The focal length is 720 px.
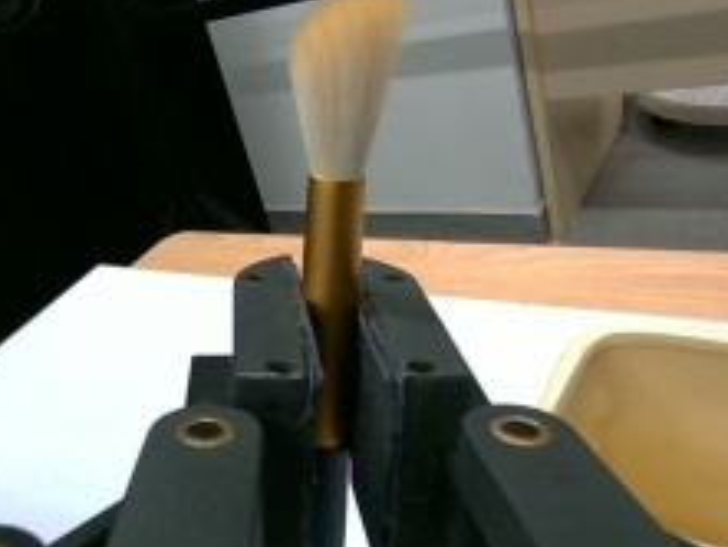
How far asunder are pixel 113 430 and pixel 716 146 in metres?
1.71

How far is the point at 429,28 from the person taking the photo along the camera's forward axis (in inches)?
57.55

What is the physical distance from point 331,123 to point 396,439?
39mm

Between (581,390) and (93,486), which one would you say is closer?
(581,390)

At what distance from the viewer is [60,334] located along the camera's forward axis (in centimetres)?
55.4

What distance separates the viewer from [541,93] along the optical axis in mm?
1467

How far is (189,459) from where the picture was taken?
0.210ft

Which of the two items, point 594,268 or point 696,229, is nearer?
point 594,268

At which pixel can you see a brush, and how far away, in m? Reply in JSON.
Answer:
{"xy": [334, 232], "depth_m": 0.095}

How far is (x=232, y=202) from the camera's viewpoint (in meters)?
1.69

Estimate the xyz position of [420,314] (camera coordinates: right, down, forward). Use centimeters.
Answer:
(0.7, 0.5, 9.4)

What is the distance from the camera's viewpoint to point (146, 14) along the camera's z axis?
4.723ft

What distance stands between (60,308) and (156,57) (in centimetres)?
107.5

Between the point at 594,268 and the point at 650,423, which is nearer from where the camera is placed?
the point at 650,423

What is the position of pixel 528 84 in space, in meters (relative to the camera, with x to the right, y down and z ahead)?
(0.312, -0.368, 1.453)

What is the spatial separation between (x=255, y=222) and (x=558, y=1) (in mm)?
786

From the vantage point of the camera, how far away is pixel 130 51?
1462 mm

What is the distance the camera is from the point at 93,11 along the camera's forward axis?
1.43 metres
